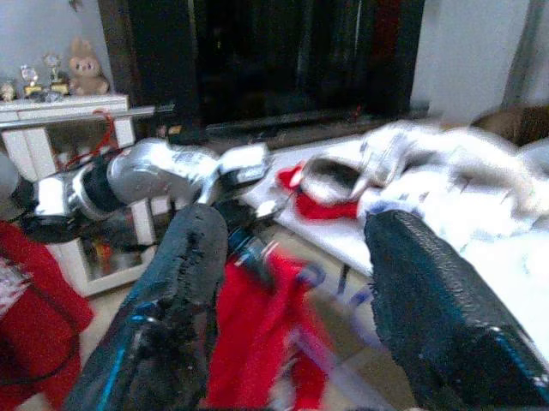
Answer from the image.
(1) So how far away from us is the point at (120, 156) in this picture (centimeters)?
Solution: 38.6 centimeters
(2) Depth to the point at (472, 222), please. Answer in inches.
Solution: 24.8 inches
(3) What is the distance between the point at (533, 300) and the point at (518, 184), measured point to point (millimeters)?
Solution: 251 millimeters
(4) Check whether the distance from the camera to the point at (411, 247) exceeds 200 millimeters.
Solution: no
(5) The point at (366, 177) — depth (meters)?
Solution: 0.672 meters
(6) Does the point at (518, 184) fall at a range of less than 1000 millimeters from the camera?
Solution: yes
